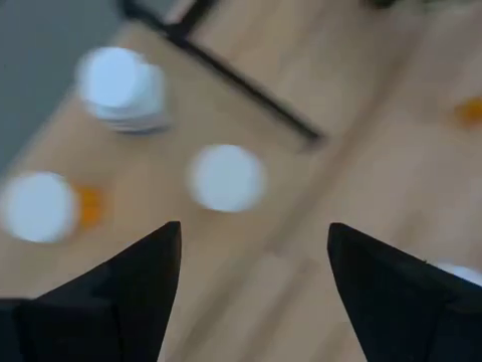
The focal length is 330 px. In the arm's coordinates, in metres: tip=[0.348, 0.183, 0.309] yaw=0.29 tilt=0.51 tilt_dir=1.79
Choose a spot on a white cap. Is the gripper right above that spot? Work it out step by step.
White cap: pixel (38, 206)
Going straight down, the gripper lands at: (236, 237)
Error right in the image ≈ -0.129 m
Error up in the image ≈ 0.020 m
Image right, in the arm's axes = (cos(yaw), sin(yaw)) = (cos(0.29), sin(0.29)) = (0.958, 0.286)
Image up, in the arm's axes = (-sin(yaw), cos(yaw)) = (-0.286, 0.958)
Move = error right × image right + error up × image up = -0.129 × (0.958, 0.286) + 0.020 × (-0.286, 0.958) = (-0.129, -0.018) m
Target = tip + move = (0.348, 0.183) + (-0.129, -0.018) = (0.219, 0.165) m
Distance to move = √((-0.129)² + (-0.018)²) = 0.130 m
Lined up (within 0.02 m)? 0.130 ≥ 0.02, so no
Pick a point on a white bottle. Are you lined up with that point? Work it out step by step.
White bottle: pixel (121, 81)
Going straight down, the gripper lands at: (236, 237)
Error right in the image ≈ -0.074 m
Error up in the image ≈ 0.093 m
Image right, in the arm's axes = (cos(yaw), sin(yaw)) = (cos(0.29), sin(0.29)) = (0.958, 0.286)
Image up, in the arm's axes = (-sin(yaw), cos(yaw)) = (-0.286, 0.958)
Move = error right × image right + error up × image up = -0.074 × (0.958, 0.286) + 0.093 × (-0.286, 0.958) = (-0.097, 0.068) m
Target = tip + move = (0.348, 0.183) + (-0.097, 0.068) = (0.251, 0.251) m
Distance to move = √((-0.097)² + 0.068²) = 0.118 m
Lined up (within 0.02 m)? 0.118 ≥ 0.02, so no
